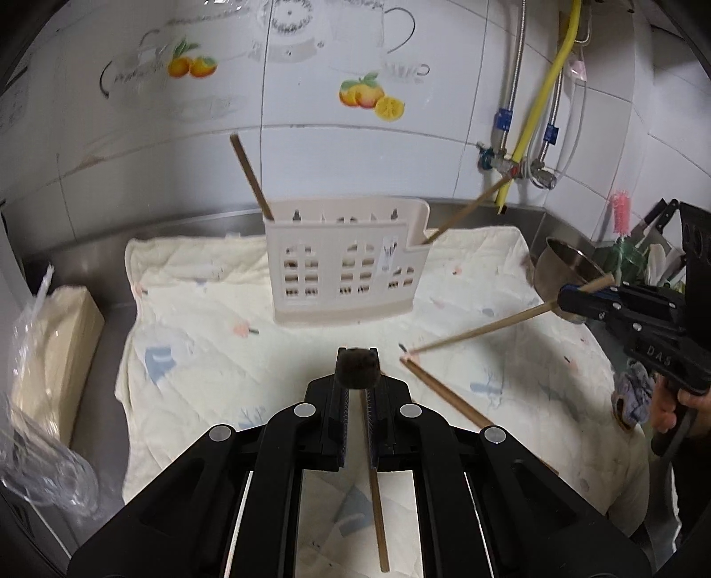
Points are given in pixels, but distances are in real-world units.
Measure pixel (215, 330) to pixel (566, 258), straight line.
Answer: Approx. 26.6 in.
Would you say pixel (460, 146) sits under 30 in away from the camera? Answer yes or no.
Answer: Yes.
Work out how far pixel (215, 330) is from the camera's viewpoint.
Answer: Approx. 12.1 in.
Tell me which of pixel (286, 110) and pixel (388, 511) sits nearer to the lens.
Answer: Pixel (388, 511).
Can you tell how much farther the camera is from pixel (566, 258) than from pixel (146, 417)?
Answer: Approx. 11.0 in.
Could you check if pixel (343, 341) is closer to the camera than 6 in? Answer yes or no.
Answer: No.
